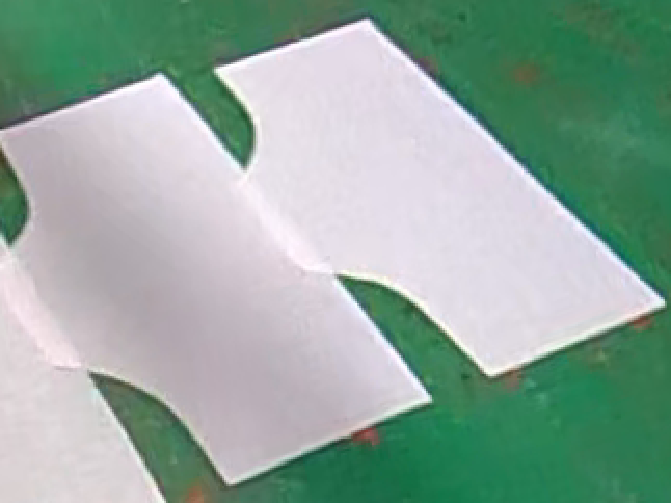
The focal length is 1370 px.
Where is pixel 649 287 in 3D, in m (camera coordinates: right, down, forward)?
(0.179, 0.021, 0.776)

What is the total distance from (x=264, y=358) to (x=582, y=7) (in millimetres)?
423

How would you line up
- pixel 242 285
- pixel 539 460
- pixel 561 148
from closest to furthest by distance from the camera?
1. pixel 539 460
2. pixel 242 285
3. pixel 561 148

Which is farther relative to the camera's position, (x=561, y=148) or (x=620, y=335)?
(x=561, y=148)

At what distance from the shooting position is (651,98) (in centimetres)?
92.1

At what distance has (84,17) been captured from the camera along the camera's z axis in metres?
0.989

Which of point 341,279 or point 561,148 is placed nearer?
point 341,279

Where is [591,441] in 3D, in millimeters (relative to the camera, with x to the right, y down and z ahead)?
(133, 98, 701)

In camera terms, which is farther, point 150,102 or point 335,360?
point 150,102

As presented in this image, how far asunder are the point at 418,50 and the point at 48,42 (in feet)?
0.842

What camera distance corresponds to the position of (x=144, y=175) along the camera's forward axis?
2.742 ft

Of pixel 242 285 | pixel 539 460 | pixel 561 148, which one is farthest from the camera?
pixel 561 148

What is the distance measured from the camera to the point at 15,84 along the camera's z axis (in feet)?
3.074

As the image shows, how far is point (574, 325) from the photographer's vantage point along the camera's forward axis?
2.485ft

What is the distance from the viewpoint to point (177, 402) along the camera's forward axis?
28.02 inches

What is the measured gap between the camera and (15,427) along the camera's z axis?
704mm

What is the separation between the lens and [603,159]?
875 mm

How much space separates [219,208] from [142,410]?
0.156 m

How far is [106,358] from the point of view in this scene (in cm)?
73.0

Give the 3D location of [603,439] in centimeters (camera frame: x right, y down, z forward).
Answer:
(13.9, 9.7, 70.1)

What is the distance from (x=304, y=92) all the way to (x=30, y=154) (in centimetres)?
18.5

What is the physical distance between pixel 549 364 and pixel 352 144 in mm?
214

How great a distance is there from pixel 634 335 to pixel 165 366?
259mm
